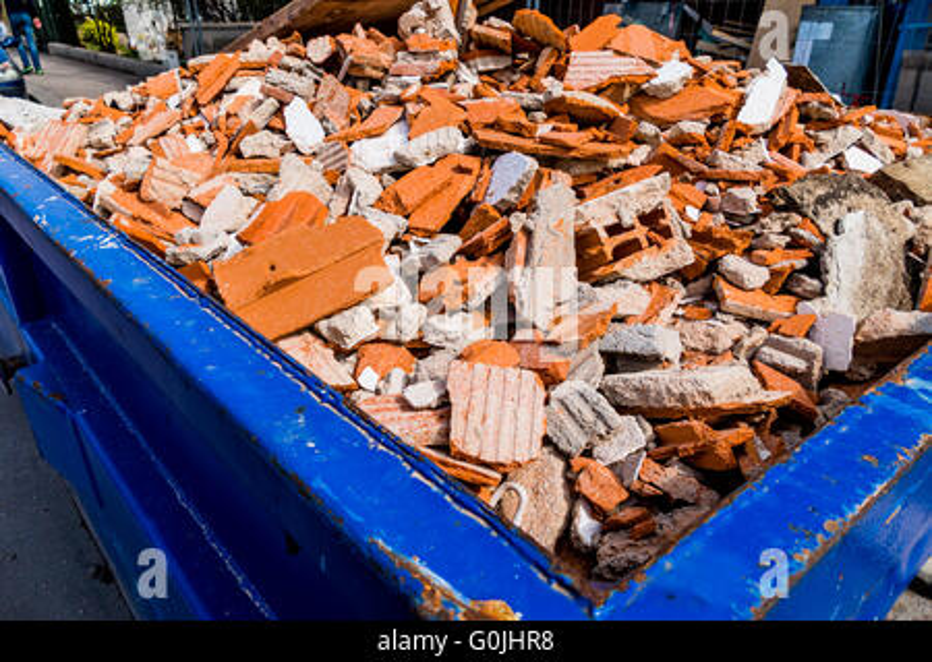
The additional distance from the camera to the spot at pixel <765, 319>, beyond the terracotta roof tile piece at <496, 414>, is 0.277 m.
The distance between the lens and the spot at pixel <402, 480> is 0.556 m.
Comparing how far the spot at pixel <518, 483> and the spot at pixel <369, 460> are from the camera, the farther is the spot at pixel <518, 483>.
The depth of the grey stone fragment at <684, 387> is 0.934 m.
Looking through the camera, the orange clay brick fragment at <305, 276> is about 1.050 m away.
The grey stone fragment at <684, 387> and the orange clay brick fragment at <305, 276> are 0.556 m apart.
